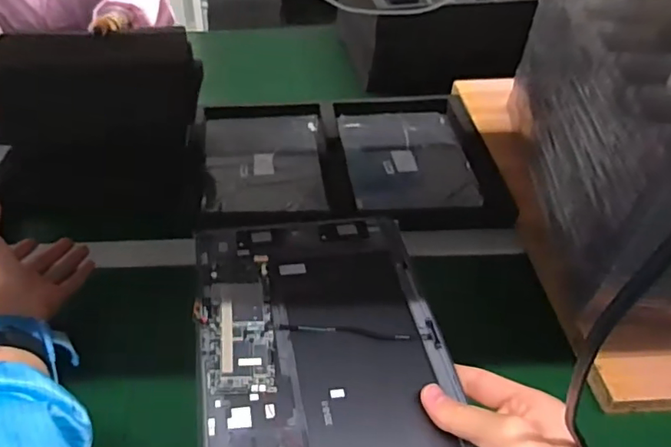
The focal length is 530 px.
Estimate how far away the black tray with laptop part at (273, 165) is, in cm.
78.9
